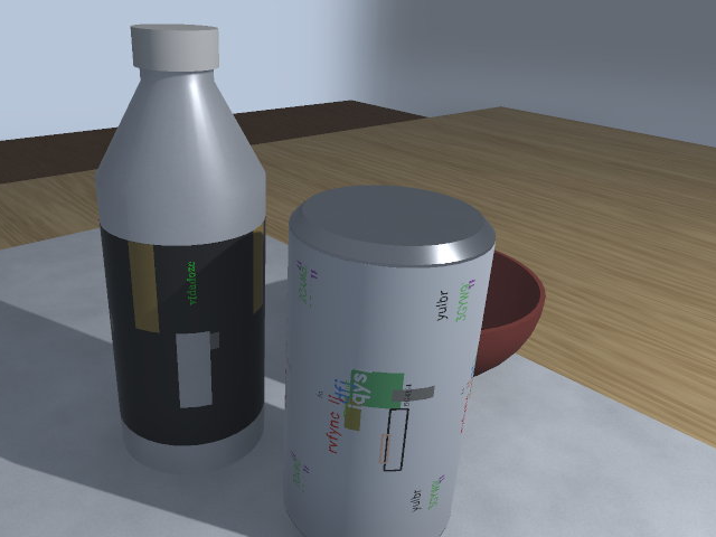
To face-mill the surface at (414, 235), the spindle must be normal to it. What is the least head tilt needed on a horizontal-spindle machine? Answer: approximately 90°
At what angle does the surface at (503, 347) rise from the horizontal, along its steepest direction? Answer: approximately 76°
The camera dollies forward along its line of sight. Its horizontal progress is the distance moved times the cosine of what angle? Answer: approximately 24°
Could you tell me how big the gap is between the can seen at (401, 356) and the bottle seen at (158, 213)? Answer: approximately 0.022m
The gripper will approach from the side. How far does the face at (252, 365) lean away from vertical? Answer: approximately 0°
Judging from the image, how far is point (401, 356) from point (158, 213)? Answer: approximately 0.095m
